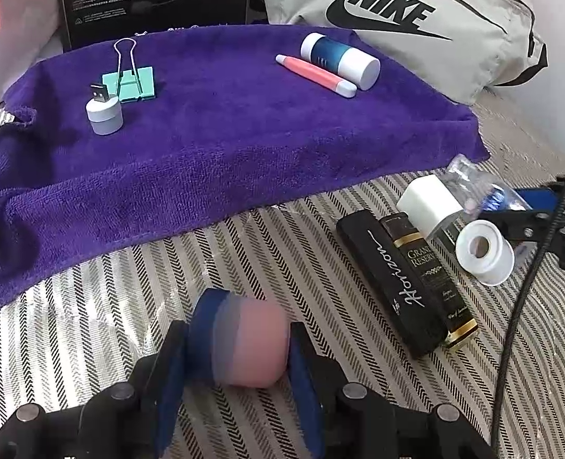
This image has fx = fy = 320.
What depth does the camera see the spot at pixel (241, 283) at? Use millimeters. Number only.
139
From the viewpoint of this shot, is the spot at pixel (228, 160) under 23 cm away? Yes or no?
yes
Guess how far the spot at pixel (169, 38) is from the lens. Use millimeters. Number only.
250
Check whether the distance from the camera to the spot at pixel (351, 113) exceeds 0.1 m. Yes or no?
yes
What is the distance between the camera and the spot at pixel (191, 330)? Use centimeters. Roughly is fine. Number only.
10
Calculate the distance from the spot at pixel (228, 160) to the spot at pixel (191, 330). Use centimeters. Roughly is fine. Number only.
8
